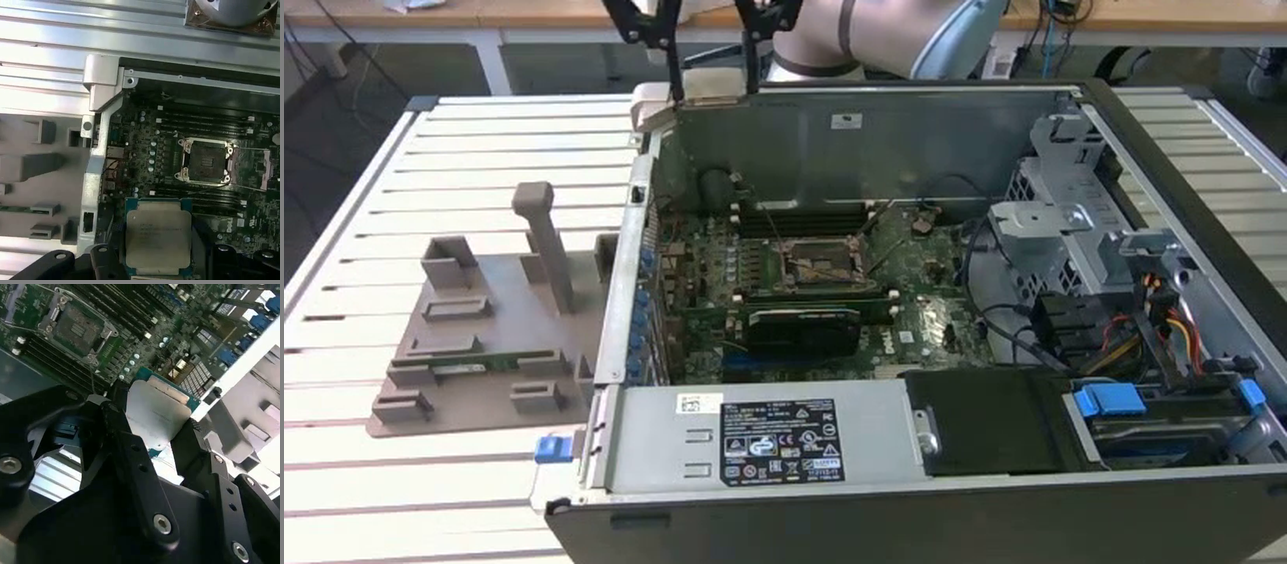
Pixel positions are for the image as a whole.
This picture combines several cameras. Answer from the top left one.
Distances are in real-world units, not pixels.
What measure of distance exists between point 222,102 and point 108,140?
19.1 centimetres

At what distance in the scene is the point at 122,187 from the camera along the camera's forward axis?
37.8 centimetres

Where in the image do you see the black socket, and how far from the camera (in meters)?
(207, 162), 0.379 meters

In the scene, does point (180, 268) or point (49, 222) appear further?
point (49, 222)

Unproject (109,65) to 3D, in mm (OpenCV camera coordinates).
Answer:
(-30, -75, 233)

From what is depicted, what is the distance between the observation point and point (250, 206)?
14.97 inches

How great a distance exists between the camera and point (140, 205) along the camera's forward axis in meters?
0.152

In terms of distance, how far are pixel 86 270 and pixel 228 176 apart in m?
0.324

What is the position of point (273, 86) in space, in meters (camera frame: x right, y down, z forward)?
(0.138, -0.055, 0.234)

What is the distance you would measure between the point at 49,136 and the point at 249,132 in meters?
0.323

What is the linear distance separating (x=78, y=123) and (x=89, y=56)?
0.584ft

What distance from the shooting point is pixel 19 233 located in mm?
390

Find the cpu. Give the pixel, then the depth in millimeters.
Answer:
[157,235], 149 millimeters

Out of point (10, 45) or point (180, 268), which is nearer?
point (180, 268)

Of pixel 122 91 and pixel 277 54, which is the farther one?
pixel 277 54

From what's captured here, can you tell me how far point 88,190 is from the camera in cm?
22.9

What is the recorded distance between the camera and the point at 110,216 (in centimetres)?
34.3

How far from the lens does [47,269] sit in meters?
0.092

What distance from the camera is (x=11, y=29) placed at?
1.329ft
